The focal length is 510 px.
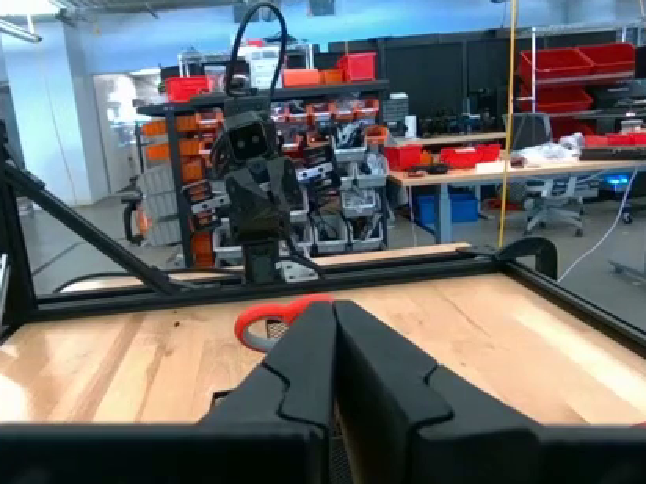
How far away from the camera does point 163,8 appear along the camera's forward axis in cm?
439.4

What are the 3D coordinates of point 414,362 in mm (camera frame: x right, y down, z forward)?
(13, 17, 75)

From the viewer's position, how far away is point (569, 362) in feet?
1.682

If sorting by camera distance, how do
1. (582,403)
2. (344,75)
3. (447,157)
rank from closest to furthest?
1. (582,403)
2. (344,75)
3. (447,157)

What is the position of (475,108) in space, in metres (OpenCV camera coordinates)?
(1.184, -1.043, 4.056)

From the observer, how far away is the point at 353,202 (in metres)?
2.208

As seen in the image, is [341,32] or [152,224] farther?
[341,32]

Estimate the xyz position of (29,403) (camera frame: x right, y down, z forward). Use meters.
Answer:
(-0.293, 0.161, 0.484)

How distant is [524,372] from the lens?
0.501 metres

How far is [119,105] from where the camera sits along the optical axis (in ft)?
14.881

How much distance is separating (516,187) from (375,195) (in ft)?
5.907

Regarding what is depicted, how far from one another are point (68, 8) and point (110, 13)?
0.360m

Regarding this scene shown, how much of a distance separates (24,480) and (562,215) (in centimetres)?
393.5

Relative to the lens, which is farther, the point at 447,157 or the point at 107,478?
the point at 447,157

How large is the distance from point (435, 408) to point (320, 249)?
79.98 inches

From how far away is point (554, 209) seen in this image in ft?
11.913

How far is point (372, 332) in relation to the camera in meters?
0.086

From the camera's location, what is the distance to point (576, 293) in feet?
2.088

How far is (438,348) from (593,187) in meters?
3.805

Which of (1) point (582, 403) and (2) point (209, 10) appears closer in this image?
(1) point (582, 403)

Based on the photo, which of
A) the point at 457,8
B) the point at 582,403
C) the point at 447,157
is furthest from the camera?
the point at 457,8

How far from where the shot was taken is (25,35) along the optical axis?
4.188 m

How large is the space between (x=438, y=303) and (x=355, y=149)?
5.044 ft
